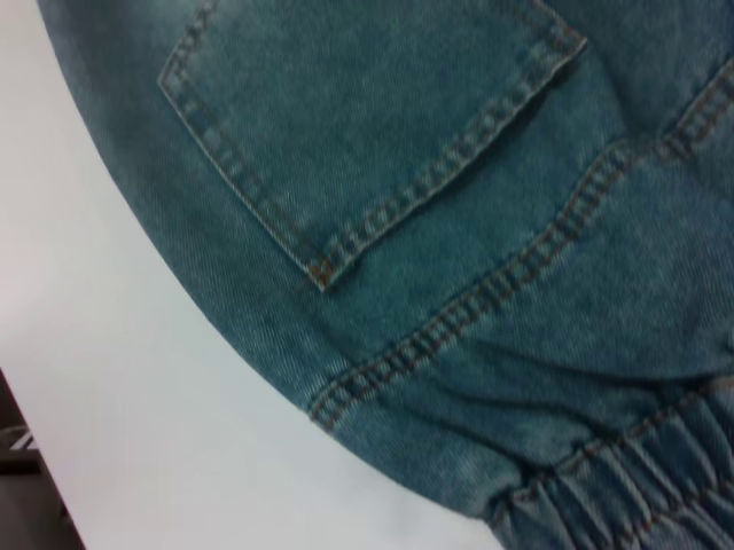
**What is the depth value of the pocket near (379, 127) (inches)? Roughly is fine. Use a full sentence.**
From where the picture was taken, the pocket near (379, 127) is about 10 in away.

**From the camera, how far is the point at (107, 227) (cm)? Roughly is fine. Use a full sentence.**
The range from the camera to the point at (107, 227) is 27 cm.

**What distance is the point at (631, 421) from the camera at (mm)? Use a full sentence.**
The distance between the lens and the point at (631, 421) is 204 mm.

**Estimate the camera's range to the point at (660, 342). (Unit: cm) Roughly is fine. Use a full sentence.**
Looking through the camera, the point at (660, 342) is about 20 cm away.

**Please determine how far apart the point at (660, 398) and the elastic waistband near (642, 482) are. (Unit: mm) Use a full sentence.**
The point at (660, 398) and the elastic waistband near (642, 482) sit about 25 mm from each other.

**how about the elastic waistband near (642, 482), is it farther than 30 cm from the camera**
No

